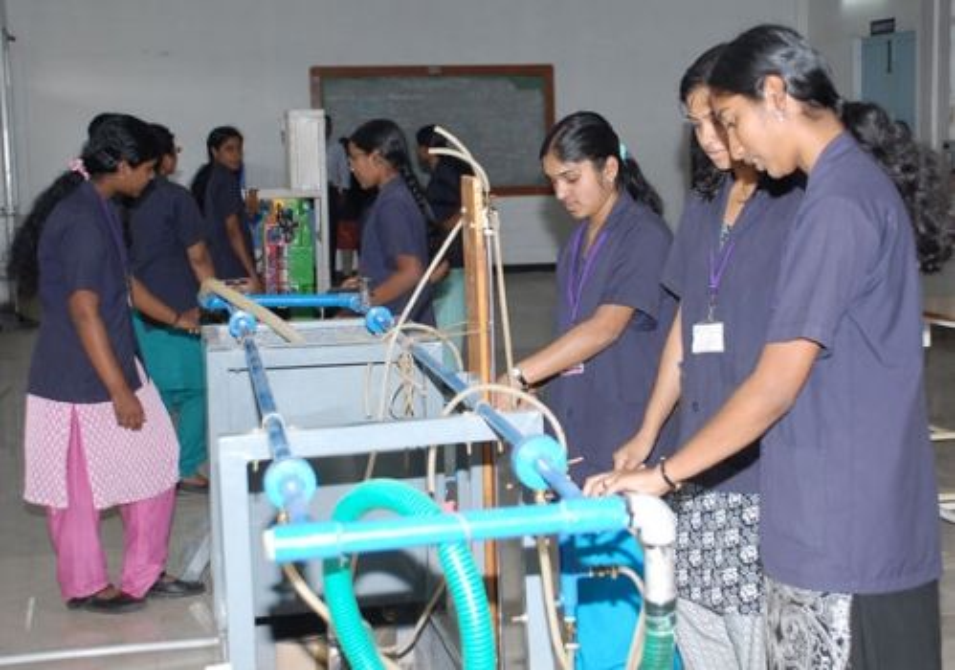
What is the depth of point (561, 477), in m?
1.35
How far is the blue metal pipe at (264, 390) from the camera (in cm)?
170.0
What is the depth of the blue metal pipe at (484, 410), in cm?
165.6
